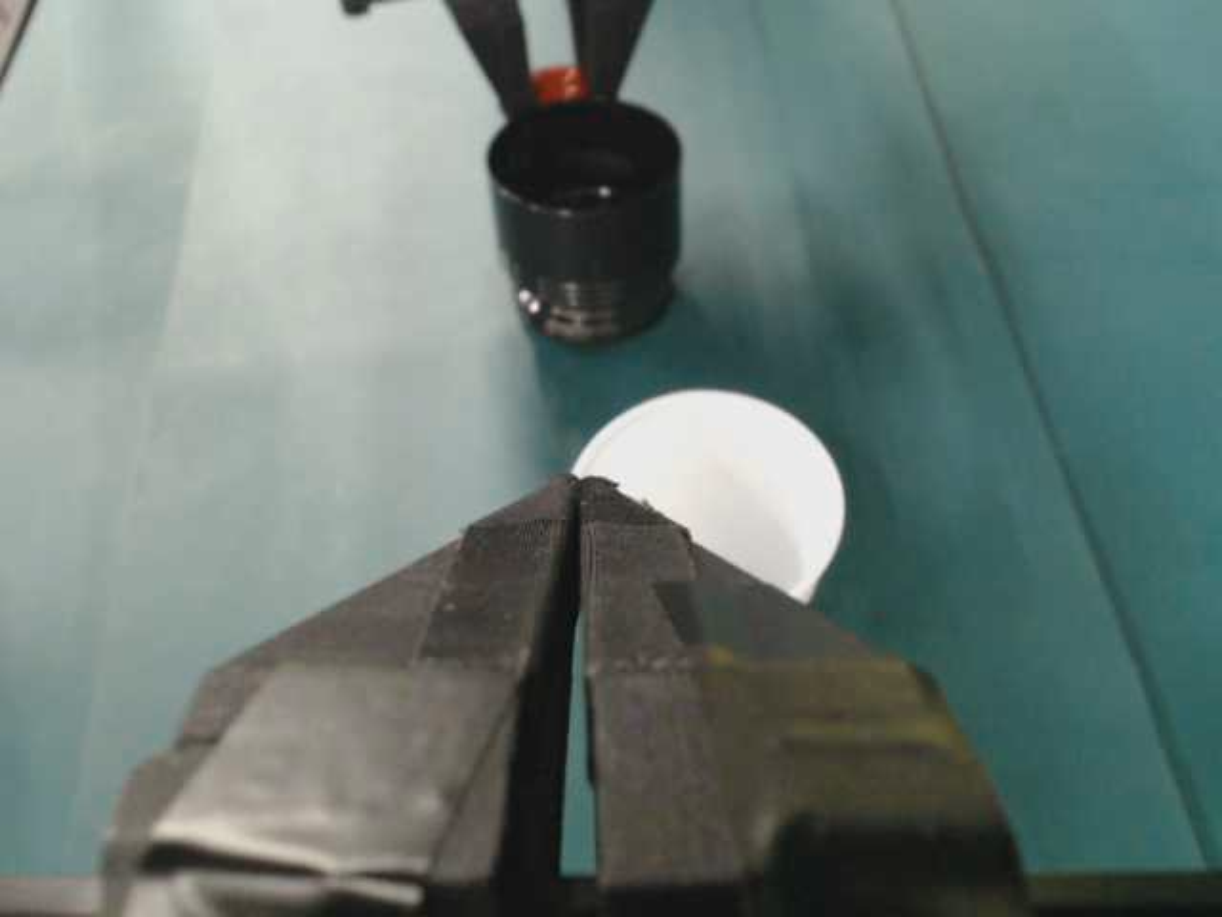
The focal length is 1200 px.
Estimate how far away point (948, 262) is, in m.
0.472
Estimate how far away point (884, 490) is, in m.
0.409
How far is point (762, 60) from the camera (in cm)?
56.3
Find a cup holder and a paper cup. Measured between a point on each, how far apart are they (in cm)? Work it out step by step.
Cup holder: at (587, 214), depth ≈ 38.1 cm
Paper cup: at (736, 480), depth ≈ 36.6 cm
Offset across the image ≈ 9.7 cm
Depth offset = 38.1 − 36.6 = 1.5 cm
Distance = √(offset across the image² + depth offset²) = √(9.7² + 1.5²) = 9.8 cm
